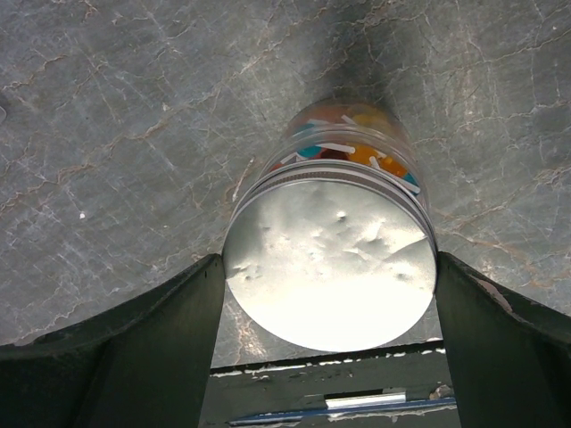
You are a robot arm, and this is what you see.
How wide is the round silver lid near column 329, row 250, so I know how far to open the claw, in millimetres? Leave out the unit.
79
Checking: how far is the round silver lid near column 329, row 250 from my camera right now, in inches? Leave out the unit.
5.5
